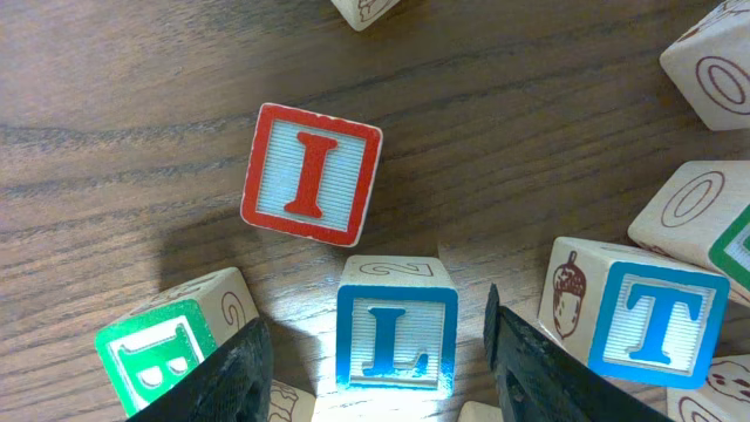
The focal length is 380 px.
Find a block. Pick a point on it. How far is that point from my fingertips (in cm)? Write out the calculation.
Where the fingertips would meet: at (370, 349), depth ≈ 9.5 cm
Block: at (316, 150), depth ≈ 9.0 cm
Forward = object depth - fingertip depth = 9.0 - 9.5 = -0.5 cm
Right of the fingertips ≈ -1.3 cm
Down from the fingertips ≈ -4.9 cm
Straight-line distance = √(forward² + right² + down²) = √((-0.5)² + (-1.3)² + (-4.9)²) = 5.1 cm
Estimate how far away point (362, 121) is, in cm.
12.0
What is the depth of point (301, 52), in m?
0.12
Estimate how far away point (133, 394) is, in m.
0.10
